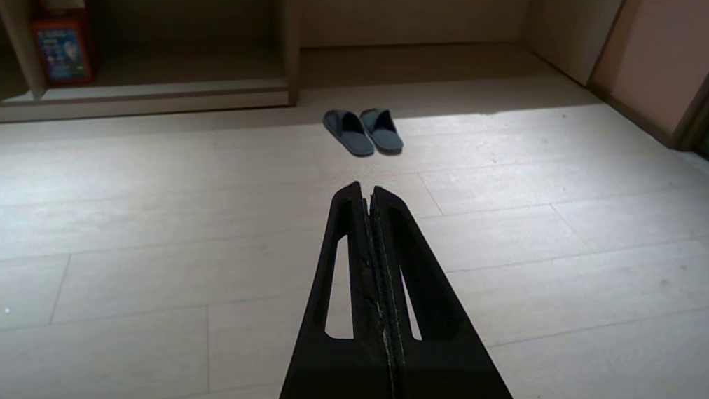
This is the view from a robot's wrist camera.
How far is the point at x=581, y=29 from where the picture was taken?
(a) 11.7 feet
(b) 3.2 feet
(c) 6.2 feet
c
What's the 3D distance the point at x=487, y=143 to the point at x=480, y=26?
(a) 0.3 feet
(b) 3.1 feet
(c) 1.5 feet
(d) 0.7 feet
b
Please tell me the depth of the point at x=584, y=254 as seen from the camera.
(a) 6.9 feet
(b) 3.6 feet
(c) 1.9 feet
b
What is the direct line distance between the point at x=535, y=48 and the point at x=584, y=254?
(a) 4.4 feet
(b) 6.3 feet
(c) 8.9 feet
(d) 3.1 feet
a
Which lies at a shorter distance from the camera: the point at x=480, y=26 or the point at x=487, y=143?
(a) the point at x=480, y=26
(b) the point at x=487, y=143
b
